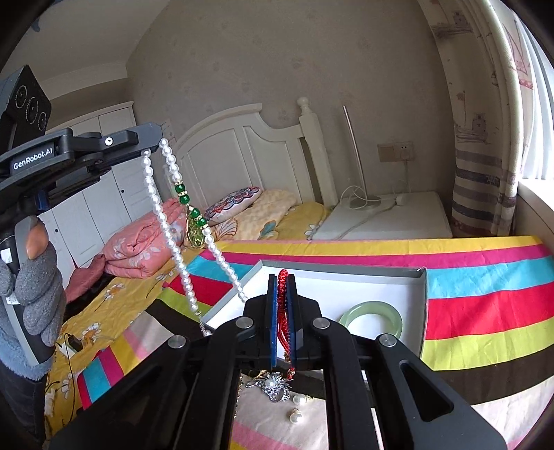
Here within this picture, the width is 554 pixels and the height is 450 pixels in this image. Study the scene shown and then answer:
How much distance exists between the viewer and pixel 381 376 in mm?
54

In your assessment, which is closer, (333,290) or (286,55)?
(333,290)

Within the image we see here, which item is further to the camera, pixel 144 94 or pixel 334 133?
pixel 144 94

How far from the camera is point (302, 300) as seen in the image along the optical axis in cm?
10.0

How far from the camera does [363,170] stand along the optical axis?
0.97 metres

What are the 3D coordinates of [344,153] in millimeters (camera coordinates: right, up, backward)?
(331, 378, -986)

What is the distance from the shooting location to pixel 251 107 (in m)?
1.06

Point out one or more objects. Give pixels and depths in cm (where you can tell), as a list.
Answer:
- pearl necklace [166,228]
- nightstand [391,218]: 73.3 cm
- striped cloth [485,277]
- curtain [485,156]
- brooch [274,384]: 18.6 cm
- tray [421,294]: 22.4 cm

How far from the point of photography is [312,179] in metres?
1.12

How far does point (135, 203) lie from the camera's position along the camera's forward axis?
1.92m

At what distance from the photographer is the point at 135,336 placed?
320 millimetres

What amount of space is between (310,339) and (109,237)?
236.2cm

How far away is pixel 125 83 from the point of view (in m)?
1.64

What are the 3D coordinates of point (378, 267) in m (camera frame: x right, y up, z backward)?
(0.144, -0.055, -0.281)

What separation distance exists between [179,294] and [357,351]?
458 millimetres

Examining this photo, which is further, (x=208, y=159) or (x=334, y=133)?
(x=208, y=159)

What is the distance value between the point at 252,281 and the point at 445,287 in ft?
1.06

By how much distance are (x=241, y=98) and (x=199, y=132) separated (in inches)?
16.61
